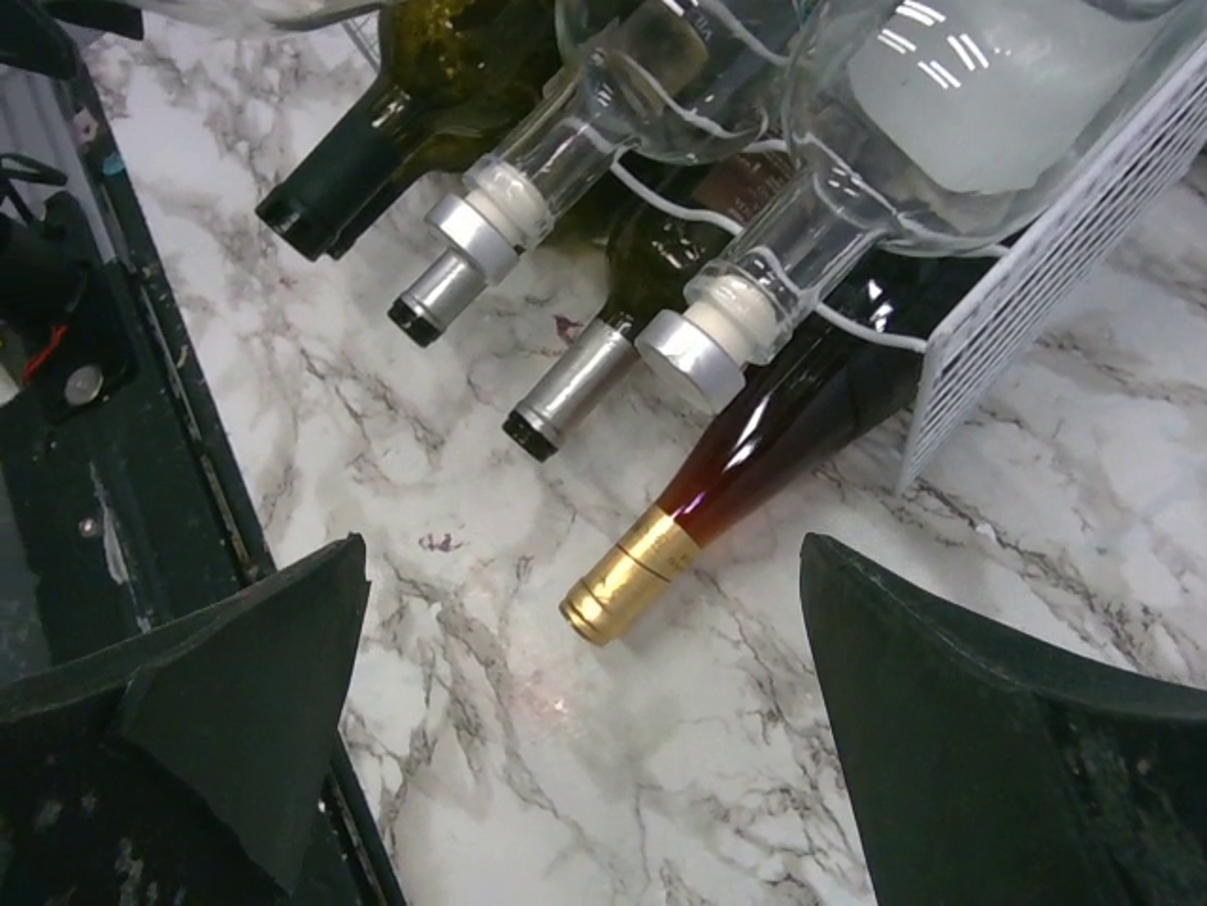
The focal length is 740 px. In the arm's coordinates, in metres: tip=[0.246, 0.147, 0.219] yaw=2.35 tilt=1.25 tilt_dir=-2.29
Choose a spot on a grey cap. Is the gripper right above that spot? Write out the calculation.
Grey cap: at (685, 357)
Going straight down, the gripper lands at: (707, 660)
Error right in the image ~ 0.019 m (measured parallel to the ground, though from here the point appears left of the landing spot)
Error up in the image ~ 0.063 m
Image right, in the arm's axes = (cos(yaw), sin(yaw)) = (cos(2.35), sin(2.35)) = (-0.703, 0.711)
Image up, in the arm's axes = (-sin(yaw), cos(yaw)) = (-0.711, -0.703)
Move = error right * image right + error up * image up = 0.019 * (-0.703, 0.711) + 0.063 * (-0.711, -0.703) = (-0.058, -0.031) m
New position = tip + move = (0.246, 0.147) + (-0.058, -0.031) = (0.188, 0.116) m
Distance to move = sqrt((-0.058)**2 + (-0.031)**2) = 0.066 m
Lined up (within 0.02 m)? 0.066 >= 0.02, so no
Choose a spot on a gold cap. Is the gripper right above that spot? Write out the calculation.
Gold cap: at (655, 548)
Going straight down, the gripper lands at: (707, 660)
Error right in the image ~ -0.014 m
Error up in the image ~ 0.042 m
Image right, in the arm's axes = (cos(yaw), sin(yaw)) = (cos(2.35), sin(2.35)) = (-0.703, 0.711)
Image up, in the arm's axes = (-sin(yaw), cos(yaw)) = (-0.711, -0.703)
Move = error right * image right + error up * image up = -0.014 * (-0.703, 0.711) + 0.042 * (-0.711, -0.703) = (-0.020, -0.039) m
New position = tip + move = (0.246, 0.147) + (-0.020, -0.039) = (0.226, 0.108) m
Distance to move = sqrt((-0.020)**2 + (-0.039)**2) = 0.044 m
Lined up (within 0.02 m)? 0.044 >= 0.02, so no
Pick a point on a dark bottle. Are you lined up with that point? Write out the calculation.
Dark bottle: at (466, 65)
Going straight down, the gripper lands at: (707, 660)
Error right in the image ~ -0.059 m
Error up in the image ~ 0.206 m
Image right, in the arm's axes = (cos(yaw), sin(yaw)) = (cos(2.35), sin(2.35)) = (-0.703, 0.711)
Image up, in the arm's axes = (-sin(yaw), cos(yaw)) = (-0.711, -0.703)
Move = error right * image right + error up * image up = -0.059 * (-0.703, 0.711) + 0.206 * (-0.711, -0.703) = (-0.105, -0.187) m
New position = tip + move = (0.246, 0.147) + (-0.105, -0.187) = (0.141, -0.040) m
Distance to move = sqrt((-0.105)**2 + (-0.187)**2) = 0.214 m
Lined up (within 0.02 m)? 0.214 >= 0.02, so no
